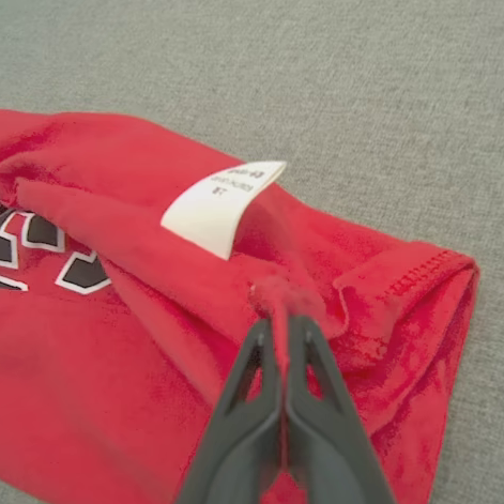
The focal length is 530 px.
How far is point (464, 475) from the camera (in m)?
0.150
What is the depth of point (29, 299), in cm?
22.6
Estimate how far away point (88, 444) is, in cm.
18.5
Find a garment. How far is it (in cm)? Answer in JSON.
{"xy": [0, 302], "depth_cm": 23.0}
